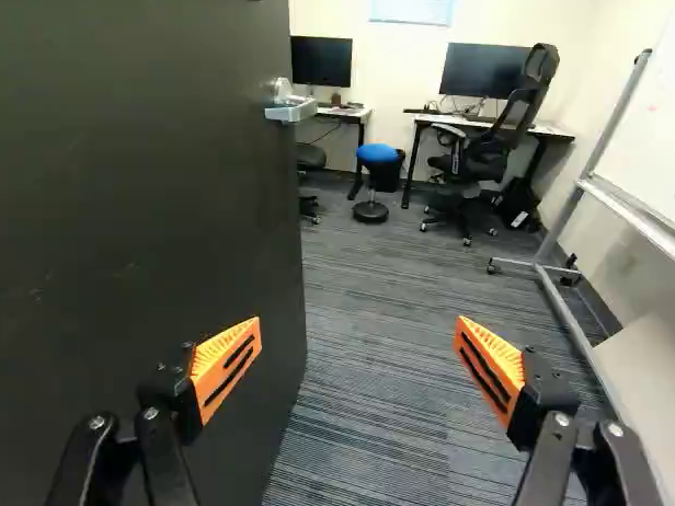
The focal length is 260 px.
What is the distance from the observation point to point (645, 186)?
3.094ft

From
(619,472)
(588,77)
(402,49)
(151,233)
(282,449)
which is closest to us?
(619,472)

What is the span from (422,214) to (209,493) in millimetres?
2394

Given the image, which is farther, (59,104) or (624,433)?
(59,104)

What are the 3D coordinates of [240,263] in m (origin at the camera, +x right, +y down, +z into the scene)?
(-0.157, 0.017, 0.432)

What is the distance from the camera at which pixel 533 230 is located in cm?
220.0

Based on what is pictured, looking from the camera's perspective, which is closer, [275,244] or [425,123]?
[275,244]

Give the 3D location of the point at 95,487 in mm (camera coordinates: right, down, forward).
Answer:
(-80, 77, 82)

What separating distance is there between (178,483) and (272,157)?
1.580 feet

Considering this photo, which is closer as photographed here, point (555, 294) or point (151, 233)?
point (151, 233)

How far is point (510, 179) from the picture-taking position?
257.9 cm

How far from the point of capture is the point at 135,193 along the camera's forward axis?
24.4cm

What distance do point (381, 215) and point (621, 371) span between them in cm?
170.5

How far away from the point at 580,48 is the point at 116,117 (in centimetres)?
325.2

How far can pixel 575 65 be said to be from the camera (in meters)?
2.11

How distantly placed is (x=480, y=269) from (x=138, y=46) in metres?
1.91

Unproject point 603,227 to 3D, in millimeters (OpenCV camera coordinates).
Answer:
(1600, -158, 1473)

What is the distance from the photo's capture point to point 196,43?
0.28m

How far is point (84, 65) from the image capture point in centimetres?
19.0

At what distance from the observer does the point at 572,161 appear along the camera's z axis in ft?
6.22

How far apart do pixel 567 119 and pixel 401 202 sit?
1.49m

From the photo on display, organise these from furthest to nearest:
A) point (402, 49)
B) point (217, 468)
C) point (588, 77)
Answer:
point (402, 49)
point (588, 77)
point (217, 468)

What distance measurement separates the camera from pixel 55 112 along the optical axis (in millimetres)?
178
